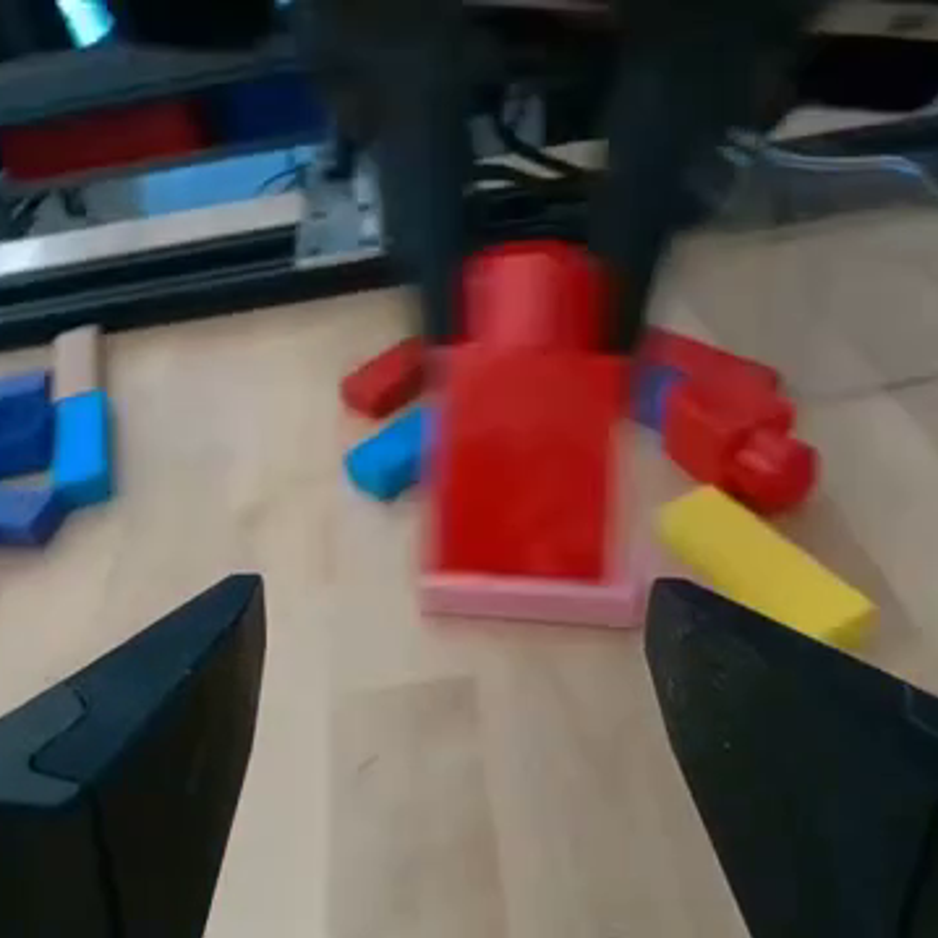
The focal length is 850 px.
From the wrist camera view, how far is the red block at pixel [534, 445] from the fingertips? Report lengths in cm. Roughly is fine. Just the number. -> 4
